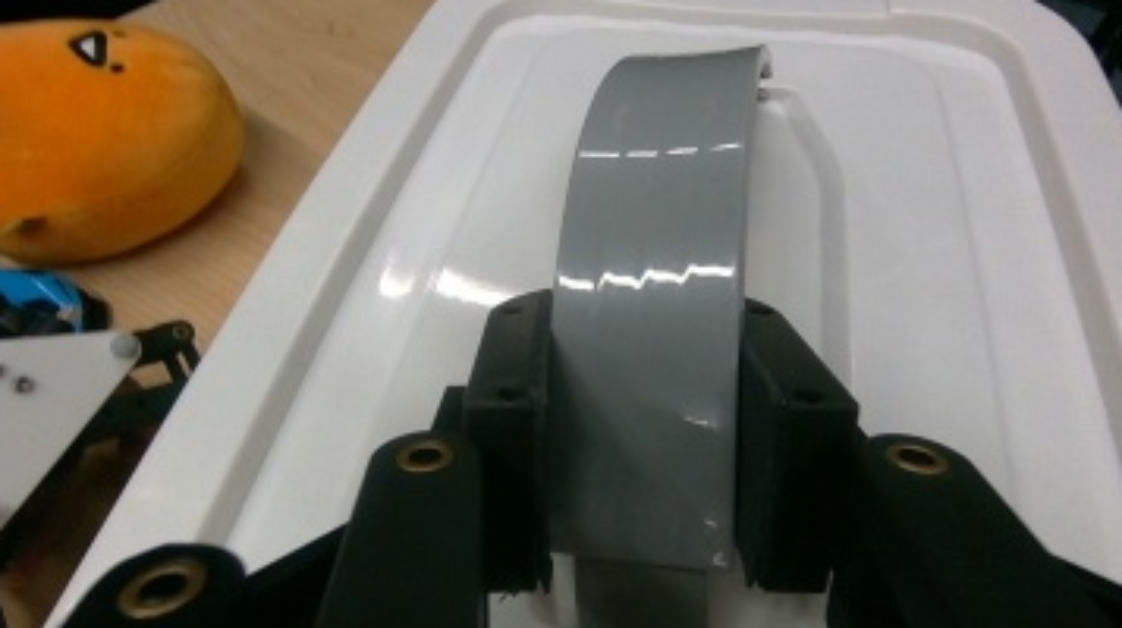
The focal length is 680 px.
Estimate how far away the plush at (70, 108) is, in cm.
31.1
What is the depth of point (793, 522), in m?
0.08
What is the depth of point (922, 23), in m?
0.21
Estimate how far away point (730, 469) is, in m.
0.09
